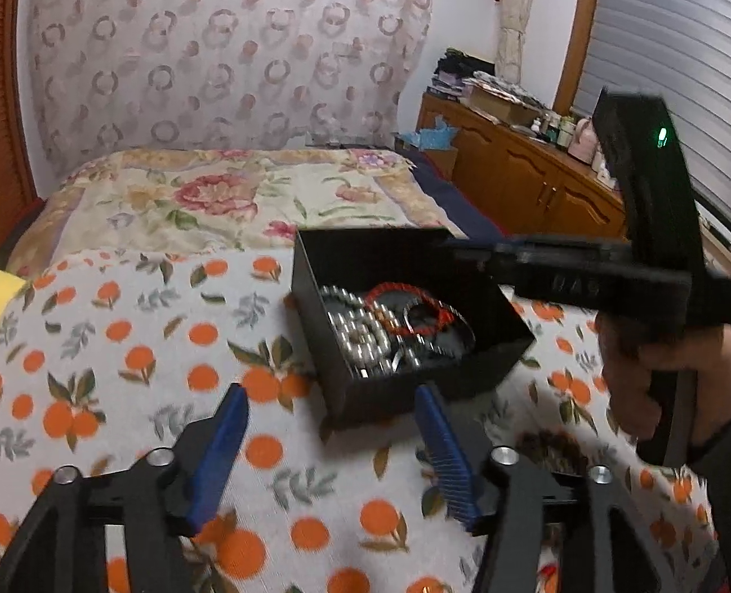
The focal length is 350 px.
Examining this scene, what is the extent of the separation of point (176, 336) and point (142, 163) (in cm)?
111.8

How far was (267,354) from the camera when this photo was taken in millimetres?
223

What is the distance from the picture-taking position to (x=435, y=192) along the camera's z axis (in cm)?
122.7

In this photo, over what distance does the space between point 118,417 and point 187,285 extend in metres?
0.125

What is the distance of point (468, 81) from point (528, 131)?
0.495 m

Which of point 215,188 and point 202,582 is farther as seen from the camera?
point 215,188

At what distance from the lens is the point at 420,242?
0.283m

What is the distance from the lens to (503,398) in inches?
9.30

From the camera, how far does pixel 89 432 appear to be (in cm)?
14.5

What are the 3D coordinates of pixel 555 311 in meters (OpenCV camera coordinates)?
(0.206, 0.016, 0.335)

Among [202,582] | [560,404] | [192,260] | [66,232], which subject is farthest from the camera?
[66,232]

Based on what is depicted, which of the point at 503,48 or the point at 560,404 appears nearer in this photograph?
the point at 560,404

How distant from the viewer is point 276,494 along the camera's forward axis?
0.156 metres

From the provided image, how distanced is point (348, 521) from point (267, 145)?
2105mm

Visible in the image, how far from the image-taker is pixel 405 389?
0.593ft

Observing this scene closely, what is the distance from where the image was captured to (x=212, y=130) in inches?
66.13

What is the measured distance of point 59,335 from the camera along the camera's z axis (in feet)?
0.604

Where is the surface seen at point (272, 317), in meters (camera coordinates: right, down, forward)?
(-0.068, 0.015, 0.249)

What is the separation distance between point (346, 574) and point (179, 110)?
206.8cm

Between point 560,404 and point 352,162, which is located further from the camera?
point 352,162

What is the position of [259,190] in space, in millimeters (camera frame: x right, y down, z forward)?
(-321, -330, 1001)

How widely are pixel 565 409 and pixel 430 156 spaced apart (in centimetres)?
181.0

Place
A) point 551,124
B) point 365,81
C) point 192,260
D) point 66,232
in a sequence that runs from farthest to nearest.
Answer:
point 365,81, point 551,124, point 66,232, point 192,260
